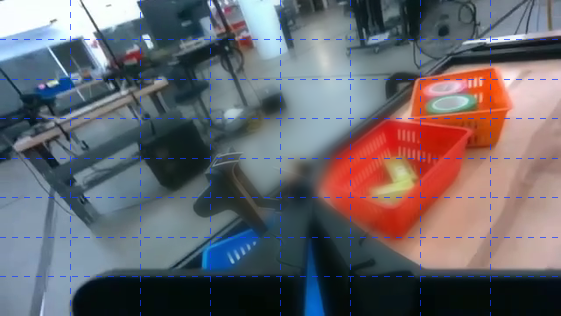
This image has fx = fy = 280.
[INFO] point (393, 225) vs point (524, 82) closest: Point (393, 225).
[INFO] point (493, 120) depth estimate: 45.4 cm.
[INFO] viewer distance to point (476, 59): 79.3 cm.
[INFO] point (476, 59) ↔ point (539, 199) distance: 57.8 cm.
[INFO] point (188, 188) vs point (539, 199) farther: Point (188, 188).
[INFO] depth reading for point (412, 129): 48.2 cm.
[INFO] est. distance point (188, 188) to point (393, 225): 230.6 cm.
